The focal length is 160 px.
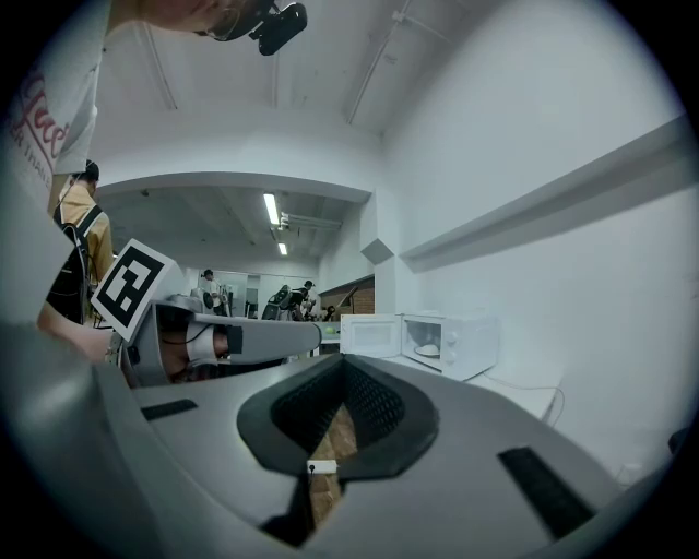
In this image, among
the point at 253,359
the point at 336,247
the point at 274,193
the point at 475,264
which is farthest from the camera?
the point at 336,247

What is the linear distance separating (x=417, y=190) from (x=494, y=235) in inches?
26.16

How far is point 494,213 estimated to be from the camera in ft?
1.984

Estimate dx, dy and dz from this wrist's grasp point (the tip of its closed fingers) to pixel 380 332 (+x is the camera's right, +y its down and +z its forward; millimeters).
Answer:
(195, 282, 789)

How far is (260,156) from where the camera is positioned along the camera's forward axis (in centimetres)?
128.1

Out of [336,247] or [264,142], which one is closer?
[264,142]

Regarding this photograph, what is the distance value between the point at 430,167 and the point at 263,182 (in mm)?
1456

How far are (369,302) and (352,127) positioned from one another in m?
2.469

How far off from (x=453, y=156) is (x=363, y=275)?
1738 millimetres

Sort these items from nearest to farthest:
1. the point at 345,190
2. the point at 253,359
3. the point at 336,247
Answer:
1. the point at 253,359
2. the point at 345,190
3. the point at 336,247

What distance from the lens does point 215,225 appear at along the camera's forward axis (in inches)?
179.69

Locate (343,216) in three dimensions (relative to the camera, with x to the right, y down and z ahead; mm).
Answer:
(-91, -1321, 3730)

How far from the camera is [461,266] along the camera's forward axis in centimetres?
92.3

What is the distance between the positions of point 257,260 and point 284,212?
2.534 m

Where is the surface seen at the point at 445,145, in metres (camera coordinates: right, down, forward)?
(0.650, -0.850, 0.842)

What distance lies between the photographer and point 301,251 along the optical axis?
5.967m

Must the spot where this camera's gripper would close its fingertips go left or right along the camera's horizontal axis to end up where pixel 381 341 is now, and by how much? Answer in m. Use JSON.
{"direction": "right", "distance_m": 0.202}

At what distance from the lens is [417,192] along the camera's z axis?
3.749 ft

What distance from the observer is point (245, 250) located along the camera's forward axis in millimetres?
5375

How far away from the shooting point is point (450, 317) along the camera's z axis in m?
0.615

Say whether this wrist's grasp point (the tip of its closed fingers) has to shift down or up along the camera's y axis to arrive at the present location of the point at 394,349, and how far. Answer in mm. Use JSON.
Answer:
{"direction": "down", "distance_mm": 392}

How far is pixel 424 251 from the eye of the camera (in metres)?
1.244

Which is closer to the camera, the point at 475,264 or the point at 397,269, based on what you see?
the point at 475,264

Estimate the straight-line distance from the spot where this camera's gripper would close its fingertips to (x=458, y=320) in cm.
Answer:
62.7

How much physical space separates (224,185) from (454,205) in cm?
197.6

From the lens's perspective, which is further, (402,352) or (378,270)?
(378,270)

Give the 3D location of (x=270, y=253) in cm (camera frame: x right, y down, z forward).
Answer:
(-278.7, -70.7, 564.0)
